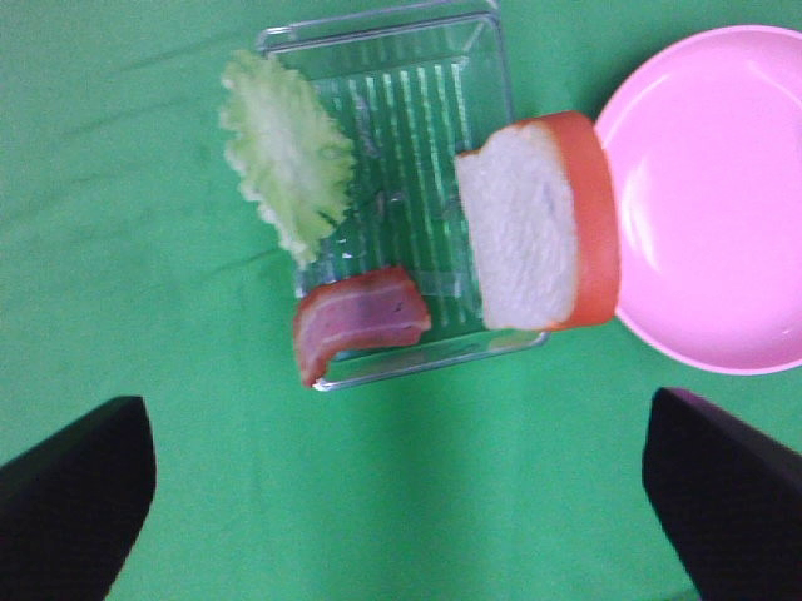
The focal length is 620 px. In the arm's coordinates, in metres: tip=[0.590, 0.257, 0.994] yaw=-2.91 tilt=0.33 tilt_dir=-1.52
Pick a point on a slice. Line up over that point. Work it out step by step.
Slice: at (535, 187)
Where the gripper would land: (362, 310)
Gap right in the picture ≈ 0.073 m
Gap up in the picture ≈ 0.066 m
Picture right, in the arm's axes = (cos(yaw), sin(yaw)) = (cos(-2.91), sin(-2.91)) = (-0.973, -0.230)
Picture up, in the arm's axes = (-sin(yaw), cos(yaw)) = (0.230, -0.973)
Move = gap right · picture right + gap up · picture up = 0.073 · (-0.973, -0.230) + 0.066 · (0.230, -0.973) = (-0.056, -0.081) m
Goal = tip + move = (0.590, 0.257) + (-0.056, -0.081) = (0.534, 0.176) m
Length of the move = √((-0.056)² + (-0.081)²) = 0.098 m
Lined up already (within 0.02 m)? 0.098 ≥ 0.02, so no
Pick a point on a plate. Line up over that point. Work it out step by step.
Plate: at (699, 132)
Where the gripper would land: (362, 310)
Gap right in the picture ≈ 0.209 m
Gap up in the picture ≈ 0.114 m
Picture right, in the arm's axes = (cos(yaw), sin(yaw)) = (cos(-2.91), sin(-2.91)) = (-0.973, -0.230)
Picture up, in the arm's axes = (-sin(yaw), cos(yaw)) = (0.230, -0.973)
Move = gap right · picture right + gap up · picture up = 0.209 · (-0.973, -0.230) + 0.114 · (0.230, -0.973) = (-0.177, -0.159) m
Goal = tip + move = (0.590, 0.257) + (-0.177, -0.159) = (0.413, 0.098) m
Length of the move = √((-0.177)² + (-0.159)²) = 0.238 m
Lined up already (within 0.02 m)? 0.238 ≥ 0.02, so no
